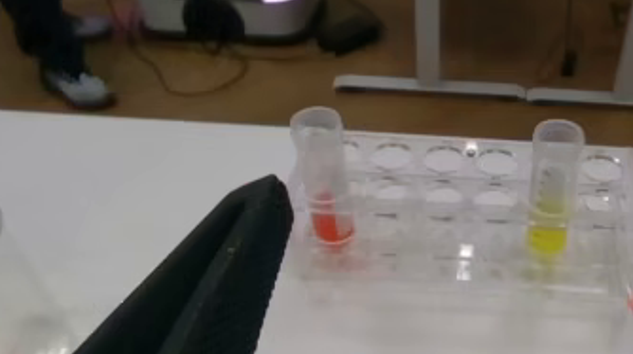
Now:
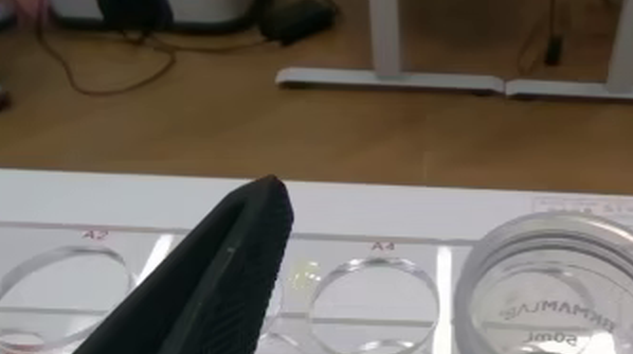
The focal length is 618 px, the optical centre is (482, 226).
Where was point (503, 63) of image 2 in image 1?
[525, 73]
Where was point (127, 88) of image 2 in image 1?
[210, 90]
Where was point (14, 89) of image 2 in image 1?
[118, 90]
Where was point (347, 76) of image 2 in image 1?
[393, 83]
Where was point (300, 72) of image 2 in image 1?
[353, 79]
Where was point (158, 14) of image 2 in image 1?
[232, 28]
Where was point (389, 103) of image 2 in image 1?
[428, 106]
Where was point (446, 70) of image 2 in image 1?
[476, 79]
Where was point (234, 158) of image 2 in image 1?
hidden
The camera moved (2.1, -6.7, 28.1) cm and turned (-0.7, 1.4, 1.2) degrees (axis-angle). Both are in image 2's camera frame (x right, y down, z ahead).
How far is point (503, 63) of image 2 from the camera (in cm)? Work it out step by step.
In image 1: (525, 73)
Lens distortion: small
With the camera's turn undone = (525, 73) rotated by (0.7, -1.4, -1.2) degrees = (507, 64)
Disparity in x = 507 − 503 = 4 px, too small to triangulate
Estimated depth ≈ 173.6 cm
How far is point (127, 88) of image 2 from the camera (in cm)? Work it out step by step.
In image 1: (210, 90)
Lens distortion: small
With the camera's turn undone = (210, 90) rotated by (0.7, -1.4, -1.2) degrees = (188, 86)
Disparity in x = 188 − 127 = 61 px
Pixels from centre = 188 − 482 = -294 px
Depth = (focal length × move right − pixels from centre × move ahead) ÷ disparity = (618 × 2.1 − (-294) × 28.1) ÷ 61 = (1297.8 − (-8261.4)) ÷ 61 = 9559.2 ÷ 61 = 156.7 cm
